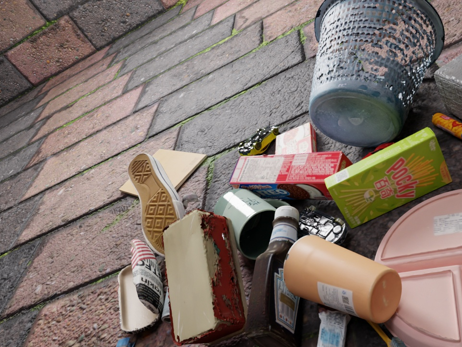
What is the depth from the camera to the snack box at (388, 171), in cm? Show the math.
Edges: (336, 204), (442, 152)
Real span parallel to the image plane ≈ 16.1 cm
Span in the image = sqrt((442 - 336)^2 + (204 - 152)^2) = 118 px
Focal length ≈ 440 px
Depth = focal length * real span / span in the image = 440 * 16.1 / 118 = 60.0 cm
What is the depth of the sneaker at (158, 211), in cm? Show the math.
Edges: (142, 153), (163, 256)
Real span parallel to the image plane ≈ 20.0 cm
Span in the image = sqrt((163 - 142)^2 + (256 - 153)^2) = 105 px
Depth = focal length * real span / span in the image = 440 * 20.0 / 105 = 83.8 cm
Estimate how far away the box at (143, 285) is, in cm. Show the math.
Edges: (137, 239), (142, 330)
Real span parallel to the image plane ≈ 14.8 cm
Span in the image = sqrt((142 - 137)^2 + (330 - 239)^2) = 91 px
Depth = focal length * real span / span in the image = 440 * 14.8 / 91 = 71.6 cm
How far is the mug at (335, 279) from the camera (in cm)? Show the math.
Edges: (285, 257), (398, 306)
Real span parallel to the image plane ≈ 14.0 cm
Span in the image = sqrt((398 - 285)^2 + (306 - 257)^2) = 123 px
Depth = focal length * real span / span in the image = 440 * 14.0 / 123 = 50.1 cm
